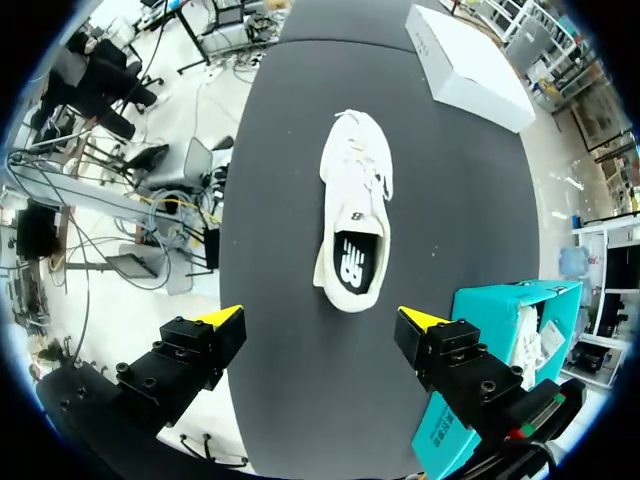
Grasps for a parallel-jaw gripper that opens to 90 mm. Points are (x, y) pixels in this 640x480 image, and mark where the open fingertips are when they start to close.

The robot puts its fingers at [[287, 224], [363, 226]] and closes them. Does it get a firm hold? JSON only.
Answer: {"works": false, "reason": "finger_hits_object"}

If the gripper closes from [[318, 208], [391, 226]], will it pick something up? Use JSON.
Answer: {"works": true}

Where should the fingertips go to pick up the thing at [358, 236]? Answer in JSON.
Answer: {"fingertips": [[319, 203], [389, 215]]}

